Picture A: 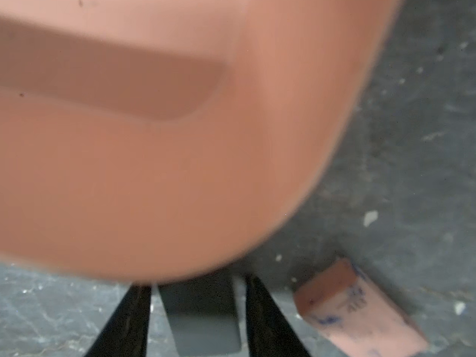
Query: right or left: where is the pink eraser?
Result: Right.
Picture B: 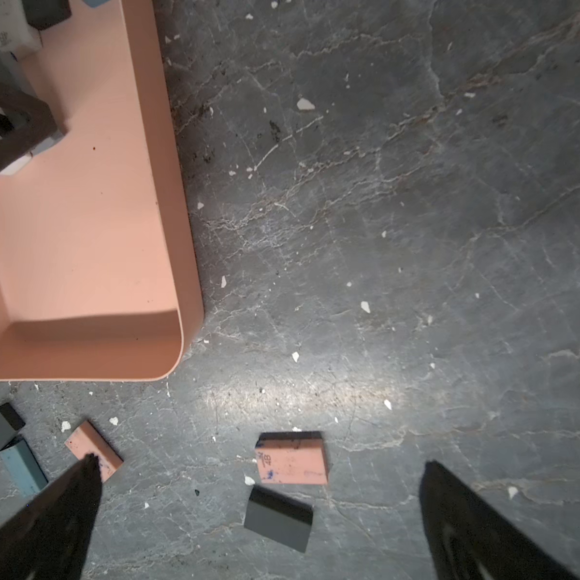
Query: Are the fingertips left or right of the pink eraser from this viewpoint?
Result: Right.
